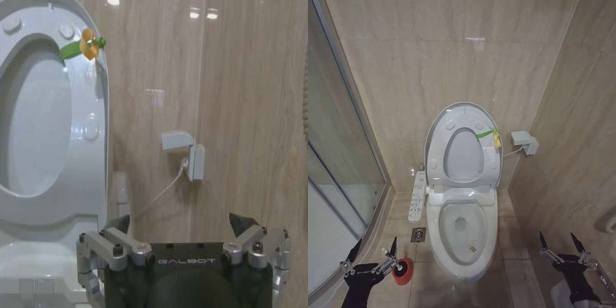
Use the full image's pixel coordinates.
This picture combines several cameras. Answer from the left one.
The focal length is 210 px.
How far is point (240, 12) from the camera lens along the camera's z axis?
1.606 ft

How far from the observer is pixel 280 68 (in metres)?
0.318

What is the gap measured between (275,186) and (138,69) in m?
0.627

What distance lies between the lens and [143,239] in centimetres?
84.1

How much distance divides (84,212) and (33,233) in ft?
0.545

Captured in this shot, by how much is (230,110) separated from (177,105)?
0.321 metres

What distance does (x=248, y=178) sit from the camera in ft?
1.299

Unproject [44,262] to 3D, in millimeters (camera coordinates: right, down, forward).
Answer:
(-263, 197, 523)

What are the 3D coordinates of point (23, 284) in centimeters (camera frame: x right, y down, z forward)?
(-30.5, 23.1, 51.2)

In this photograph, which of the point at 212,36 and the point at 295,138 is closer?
the point at 295,138

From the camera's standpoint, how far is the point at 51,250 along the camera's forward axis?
53.2cm

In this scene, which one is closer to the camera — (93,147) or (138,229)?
(93,147)

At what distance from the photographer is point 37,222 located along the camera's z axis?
0.505 meters

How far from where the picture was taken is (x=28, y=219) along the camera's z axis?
19.81 inches

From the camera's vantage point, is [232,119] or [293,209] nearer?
[293,209]

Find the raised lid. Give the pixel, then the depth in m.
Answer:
(26, 122), 0.567 m

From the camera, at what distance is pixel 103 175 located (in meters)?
0.463

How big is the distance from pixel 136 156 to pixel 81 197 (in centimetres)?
36.7
